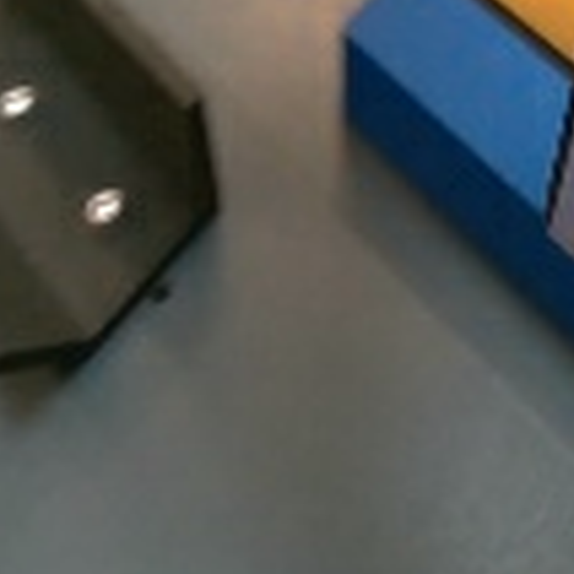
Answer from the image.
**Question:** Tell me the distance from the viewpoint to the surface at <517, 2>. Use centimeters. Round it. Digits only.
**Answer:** 32

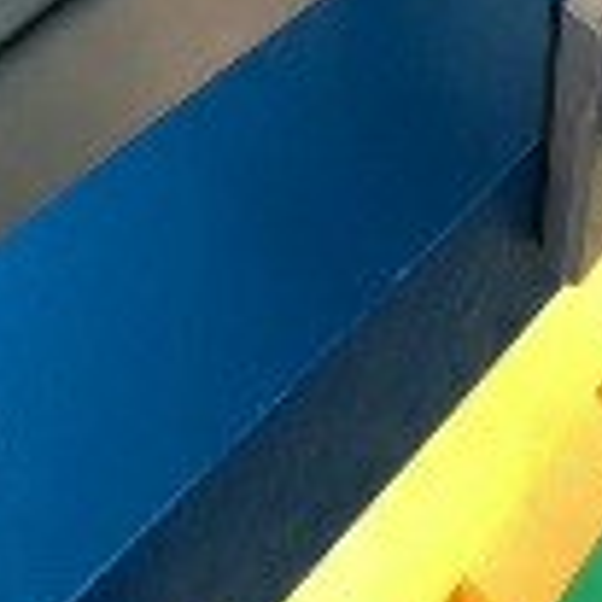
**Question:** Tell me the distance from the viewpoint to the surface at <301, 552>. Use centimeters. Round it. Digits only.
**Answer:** 13

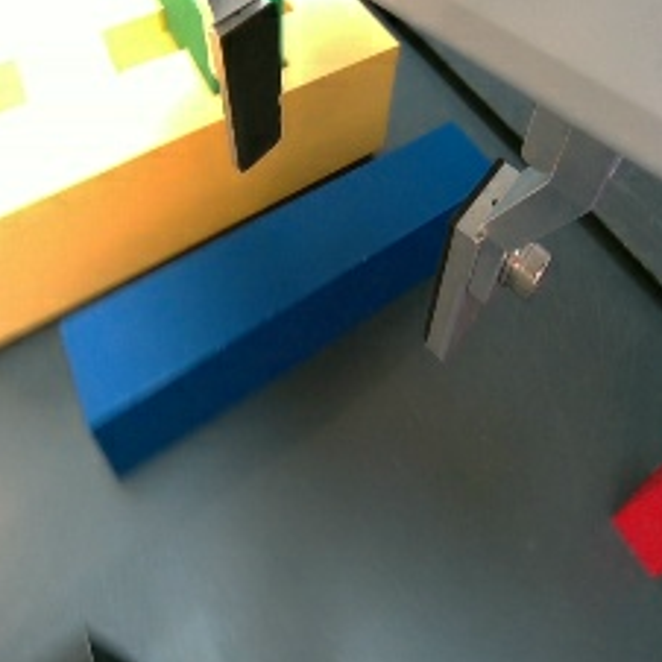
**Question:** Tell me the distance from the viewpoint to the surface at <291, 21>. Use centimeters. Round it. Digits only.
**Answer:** 24

